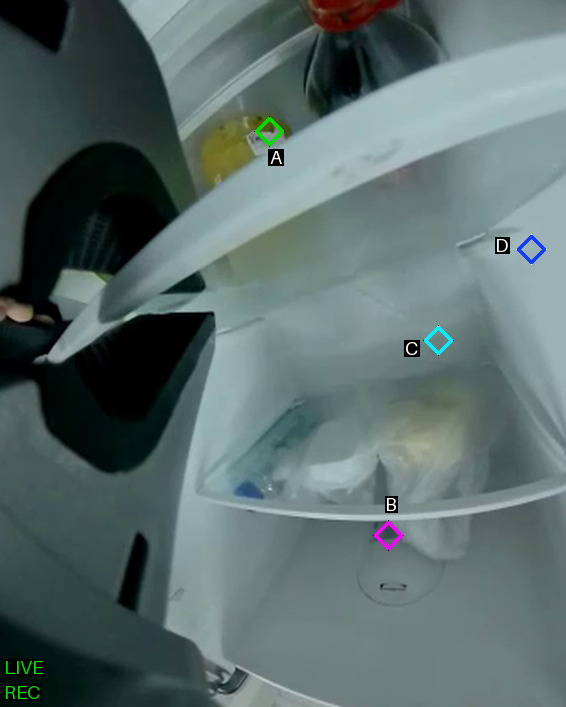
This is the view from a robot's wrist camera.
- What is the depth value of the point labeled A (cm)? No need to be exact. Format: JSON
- {"result_cm": 18}
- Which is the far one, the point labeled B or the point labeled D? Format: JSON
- {"result": "point labeled B"}
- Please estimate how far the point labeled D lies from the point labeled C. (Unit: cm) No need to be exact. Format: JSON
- {"result_cm": 29}
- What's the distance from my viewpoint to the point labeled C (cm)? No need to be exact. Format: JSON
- {"result_cm": 38}
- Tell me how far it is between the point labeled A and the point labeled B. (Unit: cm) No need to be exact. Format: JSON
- {"result_cm": 56}
